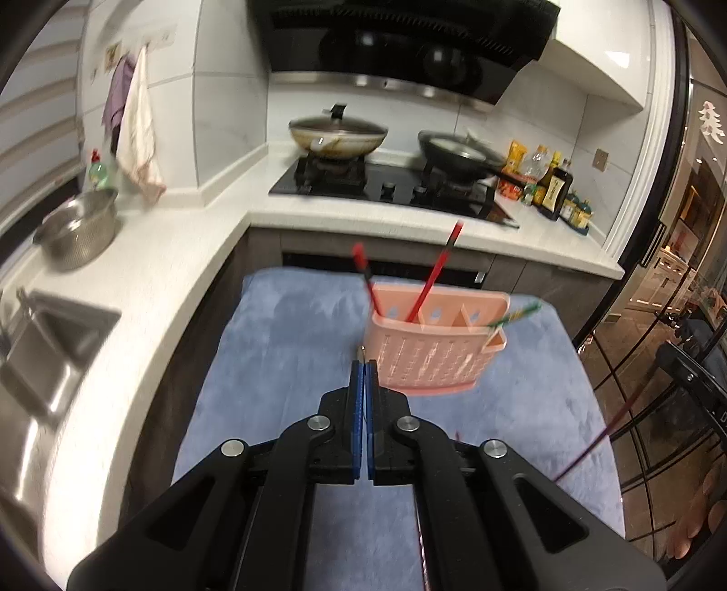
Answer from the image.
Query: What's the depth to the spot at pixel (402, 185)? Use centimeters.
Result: 86.2 cm
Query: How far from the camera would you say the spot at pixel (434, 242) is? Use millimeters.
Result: 690 mm
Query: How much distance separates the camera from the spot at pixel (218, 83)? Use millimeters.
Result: 506 mm
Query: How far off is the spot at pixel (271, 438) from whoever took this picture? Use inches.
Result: 12.1 in
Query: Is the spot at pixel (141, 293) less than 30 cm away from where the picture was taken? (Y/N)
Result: N
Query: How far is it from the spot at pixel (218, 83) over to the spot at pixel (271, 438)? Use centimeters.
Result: 81.4 cm
